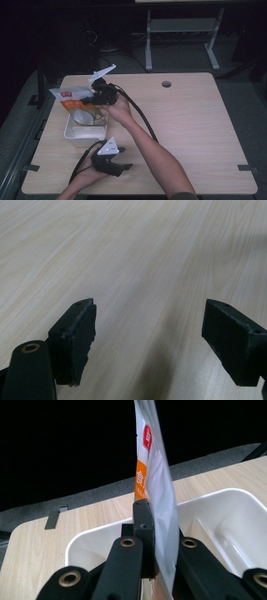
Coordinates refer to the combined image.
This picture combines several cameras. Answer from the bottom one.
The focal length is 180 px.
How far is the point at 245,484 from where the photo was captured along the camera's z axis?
1.175ft

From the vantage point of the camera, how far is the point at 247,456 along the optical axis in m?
1.217

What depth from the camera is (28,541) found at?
34.4 cm

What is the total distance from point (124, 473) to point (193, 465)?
0.516 meters

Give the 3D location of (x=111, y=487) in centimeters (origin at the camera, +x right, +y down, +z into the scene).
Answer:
(-14.1, -7.7, 115.4)

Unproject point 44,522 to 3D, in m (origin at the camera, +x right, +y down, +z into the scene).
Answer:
(-0.184, 0.046, 0.370)

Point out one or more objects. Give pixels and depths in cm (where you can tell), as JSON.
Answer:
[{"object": "bag", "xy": [157, 478]}, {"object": "tray", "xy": [245, 512], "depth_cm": 23.7}]

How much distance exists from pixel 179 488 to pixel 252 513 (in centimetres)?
16.2

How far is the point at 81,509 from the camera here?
38.1 cm

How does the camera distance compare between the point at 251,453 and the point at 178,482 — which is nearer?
the point at 178,482

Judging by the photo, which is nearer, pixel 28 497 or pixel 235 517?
pixel 235 517

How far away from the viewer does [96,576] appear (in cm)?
6.3

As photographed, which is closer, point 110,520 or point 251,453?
point 110,520

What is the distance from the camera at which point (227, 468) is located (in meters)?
0.394

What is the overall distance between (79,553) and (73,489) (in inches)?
36.17

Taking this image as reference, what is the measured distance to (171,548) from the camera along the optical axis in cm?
7.1

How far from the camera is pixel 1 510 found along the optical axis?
1.116m

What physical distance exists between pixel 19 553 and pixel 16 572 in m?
0.035
